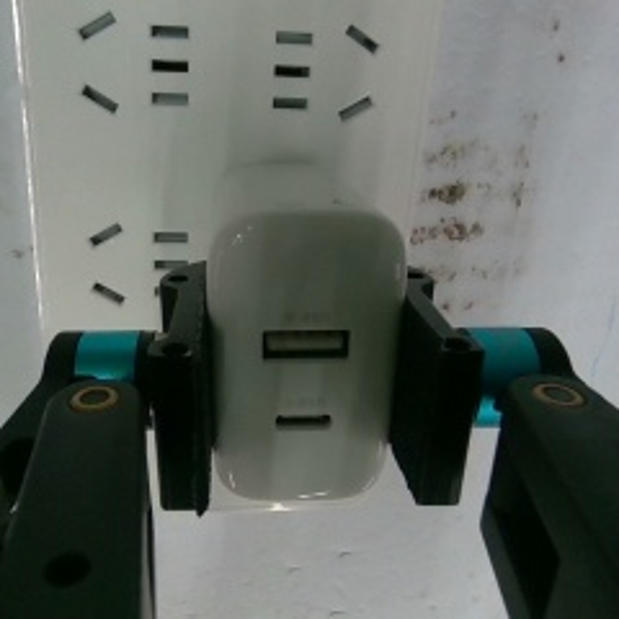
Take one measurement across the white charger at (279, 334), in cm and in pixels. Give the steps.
Physical size ≈ 3.0 cm
Opposite edges: (212, 334), (395, 334)
Apparent size = 395 − 212 = 183 px
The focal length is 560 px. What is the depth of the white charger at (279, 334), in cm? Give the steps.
Distance from the camera = focal length × physical size / apparent size = 560 × 3.0 / 183 = 9.2 cm
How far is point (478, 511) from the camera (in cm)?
19.9
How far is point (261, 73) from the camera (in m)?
0.116
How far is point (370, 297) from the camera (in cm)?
9.0
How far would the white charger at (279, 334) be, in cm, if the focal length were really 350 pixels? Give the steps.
Distance from the camera = focal length × physical size / apparent size = 350 × 3.0 / 183 = 5.7 cm
